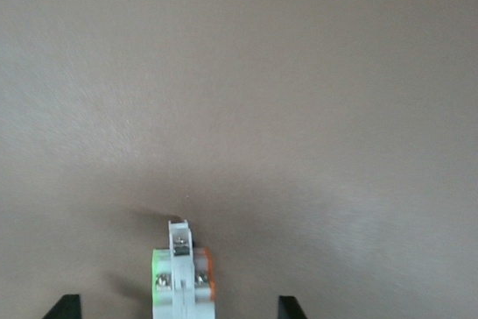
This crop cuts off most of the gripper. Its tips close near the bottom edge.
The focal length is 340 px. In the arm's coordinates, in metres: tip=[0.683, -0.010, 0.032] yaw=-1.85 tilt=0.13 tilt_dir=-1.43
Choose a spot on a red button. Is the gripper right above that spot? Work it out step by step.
Red button: at (181, 313)
Spot straight below the gripper: (179, 315)
Error right in the picture: about 0.001 m
Error up in the picture: about 0.002 m
Picture right, in the arm's axes = (cos(yaw), sin(yaw)) = (cos(-1.85), sin(-1.85)) = (-0.276, -0.961)
Picture up, in the arm's axes = (-sin(yaw), cos(yaw)) = (0.961, -0.276)
Move = error right * picture right + error up * picture up = 0.001 * (-0.276, -0.961) + 0.002 * (0.961, -0.276) = (0.002, -0.002) m
New position = tip + move = (0.683, -0.010) + (0.002, -0.002) = (0.685, -0.012) m
Length of the move = sqrt(0.002^2 + (-0.002)^2) = 0.003 m
Lined up (within 0.02 m)? 0.003 < 0.02, so yes
